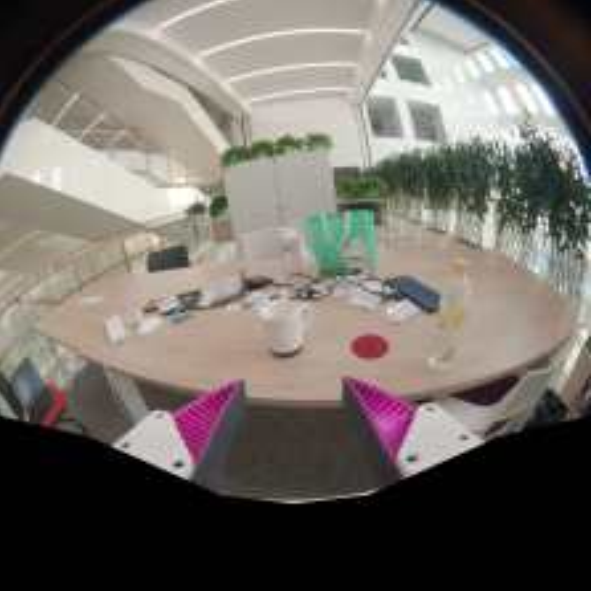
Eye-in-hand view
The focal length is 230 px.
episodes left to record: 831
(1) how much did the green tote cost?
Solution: can't tell from the photo
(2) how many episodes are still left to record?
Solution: 831 episodes
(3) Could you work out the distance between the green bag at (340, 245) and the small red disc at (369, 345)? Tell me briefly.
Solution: 495 mm or so.
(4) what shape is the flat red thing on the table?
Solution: It's round, like a flat disc.
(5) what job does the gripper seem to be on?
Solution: probably picking up or placing the mug
